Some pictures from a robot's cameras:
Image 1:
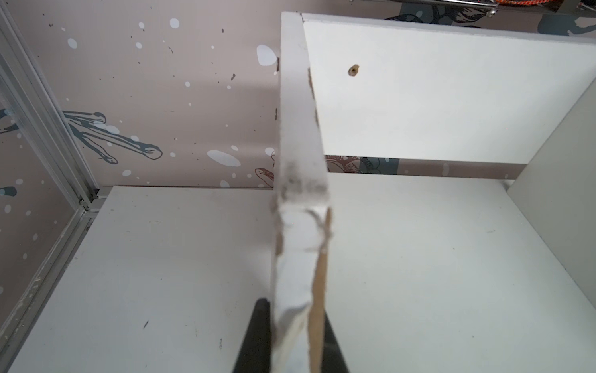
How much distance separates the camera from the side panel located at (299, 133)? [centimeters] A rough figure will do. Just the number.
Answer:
6
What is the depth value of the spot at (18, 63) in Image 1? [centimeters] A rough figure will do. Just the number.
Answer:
35
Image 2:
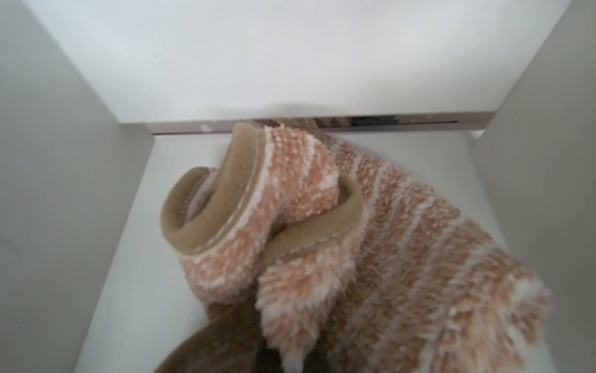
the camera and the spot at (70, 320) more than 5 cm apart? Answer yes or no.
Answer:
Yes
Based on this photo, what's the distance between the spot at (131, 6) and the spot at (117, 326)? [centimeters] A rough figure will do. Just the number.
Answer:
11
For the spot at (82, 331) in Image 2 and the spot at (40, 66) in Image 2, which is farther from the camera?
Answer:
spot at (82, 331) in Image 2
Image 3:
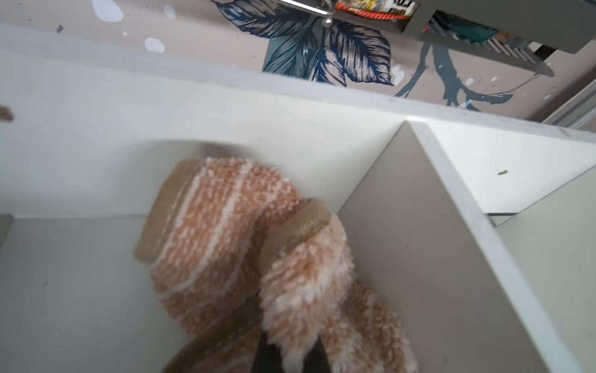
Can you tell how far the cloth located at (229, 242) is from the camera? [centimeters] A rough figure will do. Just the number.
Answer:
9
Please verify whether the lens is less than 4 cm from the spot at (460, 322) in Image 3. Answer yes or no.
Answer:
No
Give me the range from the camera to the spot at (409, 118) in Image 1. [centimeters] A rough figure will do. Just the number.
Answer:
16
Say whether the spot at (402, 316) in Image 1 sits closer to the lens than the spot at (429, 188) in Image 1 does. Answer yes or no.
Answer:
Yes
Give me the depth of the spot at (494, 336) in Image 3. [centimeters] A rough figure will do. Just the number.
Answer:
8
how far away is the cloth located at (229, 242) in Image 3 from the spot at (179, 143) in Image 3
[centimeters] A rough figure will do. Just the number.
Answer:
4
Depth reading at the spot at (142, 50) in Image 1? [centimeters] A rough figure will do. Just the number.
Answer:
37
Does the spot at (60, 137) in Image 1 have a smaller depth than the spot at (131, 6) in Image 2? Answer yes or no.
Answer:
No
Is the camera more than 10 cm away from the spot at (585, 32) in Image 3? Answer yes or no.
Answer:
Yes
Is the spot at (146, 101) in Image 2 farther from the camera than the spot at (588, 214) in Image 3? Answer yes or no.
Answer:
No
